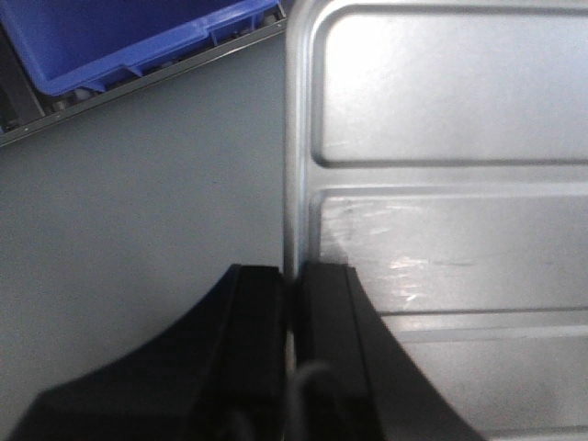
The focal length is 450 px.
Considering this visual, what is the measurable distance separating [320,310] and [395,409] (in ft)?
0.093

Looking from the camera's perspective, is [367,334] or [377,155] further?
[377,155]

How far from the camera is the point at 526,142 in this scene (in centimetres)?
11.7

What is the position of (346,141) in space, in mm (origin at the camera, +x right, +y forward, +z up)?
(16, 112, 14)

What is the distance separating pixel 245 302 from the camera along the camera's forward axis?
9.6 centimetres

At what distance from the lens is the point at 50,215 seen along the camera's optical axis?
92.4cm

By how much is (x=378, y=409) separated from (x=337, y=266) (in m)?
0.049

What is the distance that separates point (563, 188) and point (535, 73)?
0.032 metres

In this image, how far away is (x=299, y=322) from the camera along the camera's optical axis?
0.097 meters

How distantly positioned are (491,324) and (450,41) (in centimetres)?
7.9

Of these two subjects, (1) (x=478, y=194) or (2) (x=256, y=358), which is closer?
(2) (x=256, y=358)

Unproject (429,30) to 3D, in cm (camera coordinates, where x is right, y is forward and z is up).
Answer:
(3.4, 10.5, 3.9)

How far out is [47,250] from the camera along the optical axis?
0.940 m

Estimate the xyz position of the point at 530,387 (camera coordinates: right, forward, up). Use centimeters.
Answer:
(7.5, 13.9, -5.7)

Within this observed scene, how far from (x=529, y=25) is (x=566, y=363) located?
0.101m

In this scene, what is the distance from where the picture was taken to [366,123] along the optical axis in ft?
0.365

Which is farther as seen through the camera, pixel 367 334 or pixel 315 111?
pixel 315 111

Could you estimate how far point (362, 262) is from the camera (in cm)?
12.2

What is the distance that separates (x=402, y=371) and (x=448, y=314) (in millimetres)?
65

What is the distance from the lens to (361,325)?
0.084 m

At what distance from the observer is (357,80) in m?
0.108
